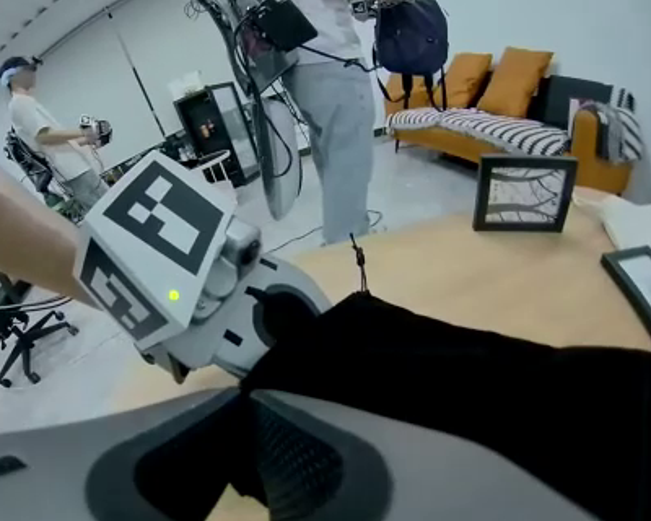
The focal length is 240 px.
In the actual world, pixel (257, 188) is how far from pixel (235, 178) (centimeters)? 35.7
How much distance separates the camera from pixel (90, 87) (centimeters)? 162.2
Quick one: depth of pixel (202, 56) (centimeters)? 198.3
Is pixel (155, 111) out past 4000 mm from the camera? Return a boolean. False
